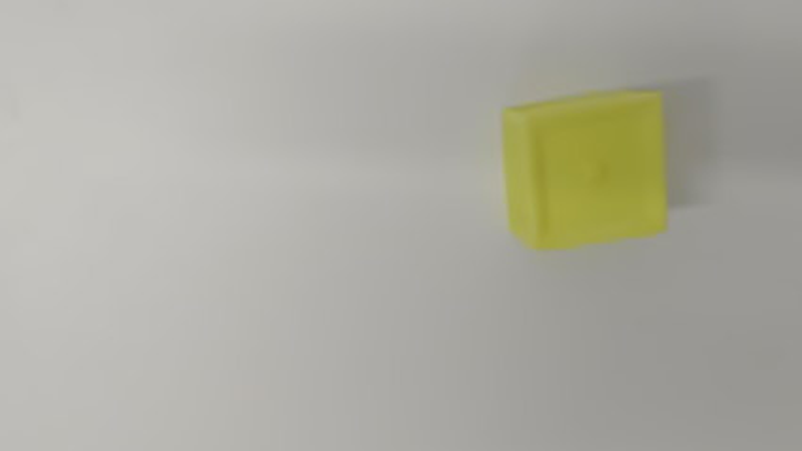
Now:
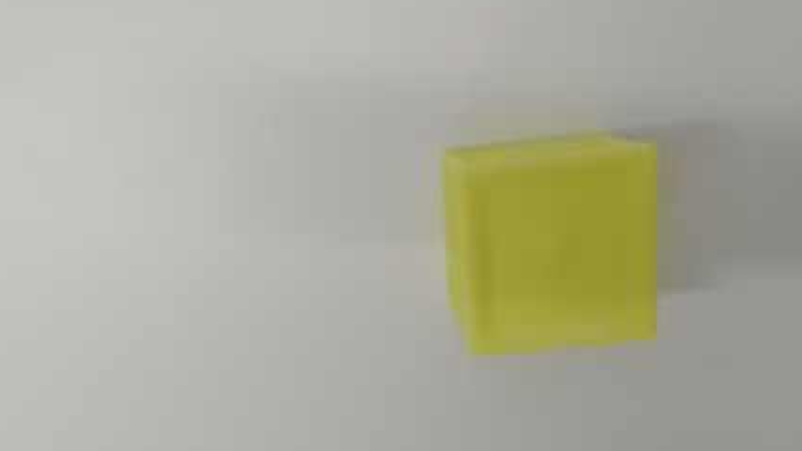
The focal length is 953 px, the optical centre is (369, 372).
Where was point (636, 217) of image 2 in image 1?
[650, 145]
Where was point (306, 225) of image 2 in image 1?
[402, 171]
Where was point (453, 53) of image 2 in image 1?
[508, 36]
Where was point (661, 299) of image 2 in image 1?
[670, 213]
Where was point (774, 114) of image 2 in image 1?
[747, 68]
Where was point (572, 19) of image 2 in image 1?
[594, 6]
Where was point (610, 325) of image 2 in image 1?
[635, 225]
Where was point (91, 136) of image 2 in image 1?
[242, 113]
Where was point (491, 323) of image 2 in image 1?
[549, 228]
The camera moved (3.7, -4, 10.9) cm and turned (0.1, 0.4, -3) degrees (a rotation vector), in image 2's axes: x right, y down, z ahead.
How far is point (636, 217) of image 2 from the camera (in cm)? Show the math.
In image 1: (650, 145)
Lens distortion: small
Without the rotation = (650, 145) rotated by (-0.1, -0.4, 3) degrees = (654, 162)
Disparity in y = 162 - 217 = -55 px
Pixels from centre = 162 - 372 = -210 px
Depth = (focal length * move down - pixels from centre * move ahead) / disparity = (953 * (-4) - (-210) * 10.9) / (-55) = (-3812 - (-2289)) / (-55) = -1523 / (-55) = 27.7 cm
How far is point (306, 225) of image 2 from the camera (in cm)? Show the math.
In image 1: (402, 171)
Lens distortion: small
Without the rotation = (402, 171) rotated by (-0.1, -0.4, 3) degrees = (406, 175)
Disparity in x = 406 - 306 = 100 px
Pixels from centre = 406 - 369 = 37 px
Depth = (focal length * move right - pixels from centre * move ahead) / disparity = (953 * 3.7 - 37 * 10.9) / 100 = (3526.1 - 403.3) / 100 = 3122.8 / 100 = 31.2 cm
